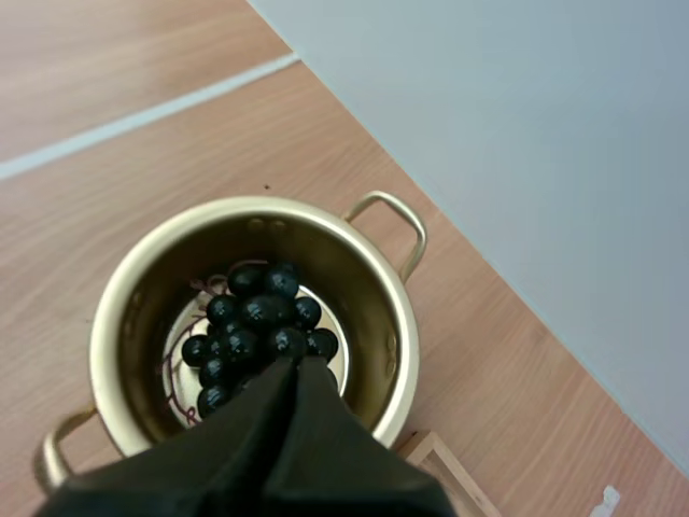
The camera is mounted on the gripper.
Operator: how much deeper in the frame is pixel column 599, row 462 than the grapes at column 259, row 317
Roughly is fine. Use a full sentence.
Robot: Relative to the camera, pixel column 599, row 462 is deeper than the grapes at column 259, row 317 by 0.10 m.
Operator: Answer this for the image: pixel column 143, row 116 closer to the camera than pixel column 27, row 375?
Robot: No.
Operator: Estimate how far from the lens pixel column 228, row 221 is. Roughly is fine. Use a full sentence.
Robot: Pixel column 228, row 221 appears at a camera distance of 0.24 m.
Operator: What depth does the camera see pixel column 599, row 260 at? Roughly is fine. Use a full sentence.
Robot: Looking through the camera, pixel column 599, row 260 is about 0.28 m away.
